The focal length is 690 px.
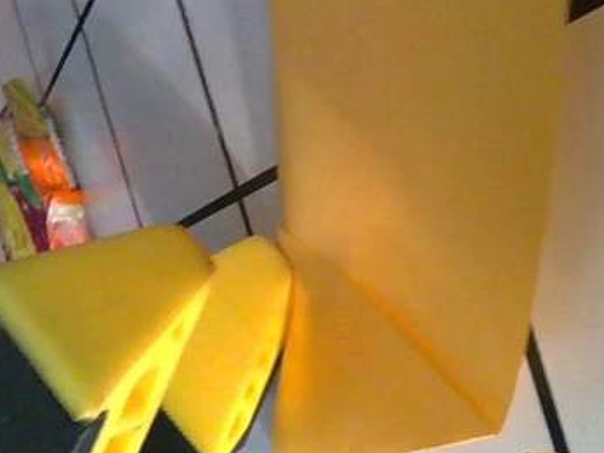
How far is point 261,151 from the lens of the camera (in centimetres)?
19.6

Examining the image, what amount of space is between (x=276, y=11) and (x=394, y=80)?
44mm

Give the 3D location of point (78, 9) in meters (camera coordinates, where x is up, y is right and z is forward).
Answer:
(0.093, -0.095, 0.303)

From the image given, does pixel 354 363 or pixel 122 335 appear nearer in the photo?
pixel 122 335

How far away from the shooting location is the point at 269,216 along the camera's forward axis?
0.659ft

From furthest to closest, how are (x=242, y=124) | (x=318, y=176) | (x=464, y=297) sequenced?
(x=242, y=124), (x=318, y=176), (x=464, y=297)

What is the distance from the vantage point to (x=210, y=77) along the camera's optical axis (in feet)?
0.69

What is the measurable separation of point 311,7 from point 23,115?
9.14 inches

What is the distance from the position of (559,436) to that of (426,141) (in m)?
0.06

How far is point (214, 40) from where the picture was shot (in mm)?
203

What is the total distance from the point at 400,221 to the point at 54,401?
7.4cm

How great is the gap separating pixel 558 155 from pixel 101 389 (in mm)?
85

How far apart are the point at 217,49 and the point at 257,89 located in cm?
2.3

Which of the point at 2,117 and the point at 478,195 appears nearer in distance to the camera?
the point at 478,195

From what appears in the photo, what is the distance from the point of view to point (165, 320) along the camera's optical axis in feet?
0.42

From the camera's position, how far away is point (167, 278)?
0.434 ft

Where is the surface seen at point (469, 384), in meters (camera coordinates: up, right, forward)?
(-0.033, 0.035, 0.139)

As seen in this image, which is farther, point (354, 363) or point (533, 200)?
point (354, 363)

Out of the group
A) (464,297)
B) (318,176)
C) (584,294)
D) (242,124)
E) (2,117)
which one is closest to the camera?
(584,294)

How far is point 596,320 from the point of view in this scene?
0.11m

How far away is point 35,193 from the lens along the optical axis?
1.167ft

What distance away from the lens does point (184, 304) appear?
13.1 cm

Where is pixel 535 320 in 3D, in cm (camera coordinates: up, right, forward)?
(-1.7, 4.3, 12.3)
